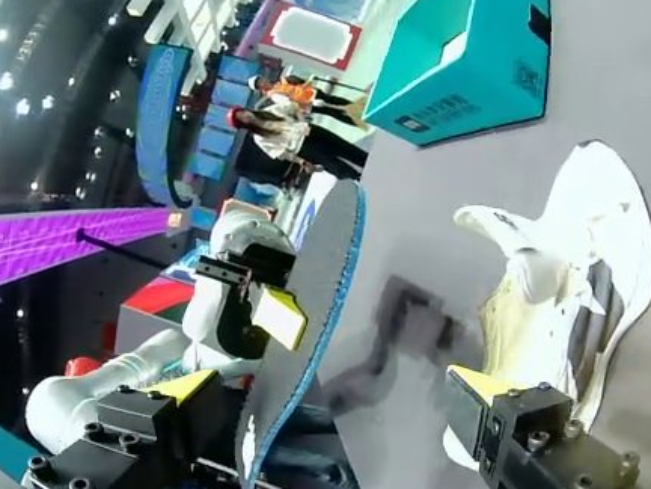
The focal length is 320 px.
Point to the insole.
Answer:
[326, 264]

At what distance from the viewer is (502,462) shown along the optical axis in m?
0.059

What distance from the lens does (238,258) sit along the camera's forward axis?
27.2 cm

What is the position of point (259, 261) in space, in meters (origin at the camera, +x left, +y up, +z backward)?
(0.058, -0.015, -0.277)

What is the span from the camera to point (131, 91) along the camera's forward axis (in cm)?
589.1

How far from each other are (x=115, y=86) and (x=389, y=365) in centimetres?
766.5

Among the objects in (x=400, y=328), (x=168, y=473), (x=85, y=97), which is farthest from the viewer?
(x=85, y=97)

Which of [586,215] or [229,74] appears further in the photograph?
[229,74]

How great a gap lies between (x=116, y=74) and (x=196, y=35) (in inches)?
87.22

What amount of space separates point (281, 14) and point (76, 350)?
30.373ft

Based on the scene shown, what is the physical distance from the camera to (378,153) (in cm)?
91.8

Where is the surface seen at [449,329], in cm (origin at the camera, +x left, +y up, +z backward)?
(-16.6, -11.3, -39.5)

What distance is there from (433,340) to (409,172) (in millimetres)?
391

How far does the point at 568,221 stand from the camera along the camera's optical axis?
0.594 feet

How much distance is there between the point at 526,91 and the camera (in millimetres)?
303

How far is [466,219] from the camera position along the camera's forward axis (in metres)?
0.176

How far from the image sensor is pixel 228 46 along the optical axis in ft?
21.025

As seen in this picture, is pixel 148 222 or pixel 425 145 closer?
pixel 425 145
